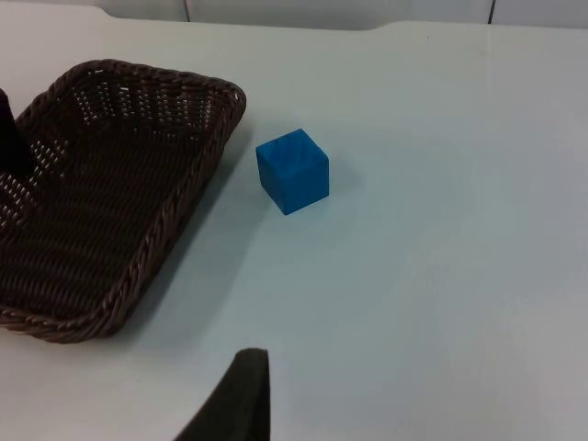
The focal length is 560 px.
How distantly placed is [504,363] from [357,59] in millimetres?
405

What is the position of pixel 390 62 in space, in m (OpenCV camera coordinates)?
(0.114, -0.203, 0.659)

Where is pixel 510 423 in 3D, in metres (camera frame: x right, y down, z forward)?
(0.145, 0.124, 0.377)

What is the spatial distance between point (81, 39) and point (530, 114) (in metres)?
0.549

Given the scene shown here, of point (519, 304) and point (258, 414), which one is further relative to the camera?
point (519, 304)

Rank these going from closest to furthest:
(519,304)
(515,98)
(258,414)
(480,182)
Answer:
(258,414)
(519,304)
(480,182)
(515,98)

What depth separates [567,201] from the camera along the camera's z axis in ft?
1.657

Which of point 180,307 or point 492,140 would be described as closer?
point 180,307

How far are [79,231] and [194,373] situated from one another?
0.174 m

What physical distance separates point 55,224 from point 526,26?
1.920 ft

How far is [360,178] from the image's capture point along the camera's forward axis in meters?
0.537

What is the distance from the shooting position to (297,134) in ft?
1.664

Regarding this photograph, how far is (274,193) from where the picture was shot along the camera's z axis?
0.512 meters

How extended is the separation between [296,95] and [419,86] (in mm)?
137

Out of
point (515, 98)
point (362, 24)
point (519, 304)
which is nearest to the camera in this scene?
point (519, 304)

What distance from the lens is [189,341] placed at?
431 millimetres

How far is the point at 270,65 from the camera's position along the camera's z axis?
66.6cm

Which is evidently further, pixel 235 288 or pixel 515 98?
pixel 515 98

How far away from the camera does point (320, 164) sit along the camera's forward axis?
486 mm

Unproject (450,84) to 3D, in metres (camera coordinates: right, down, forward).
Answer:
(0.174, -0.168, 0.625)

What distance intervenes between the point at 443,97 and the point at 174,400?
42.0 centimetres

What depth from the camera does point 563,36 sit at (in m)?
0.676

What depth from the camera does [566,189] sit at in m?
0.514
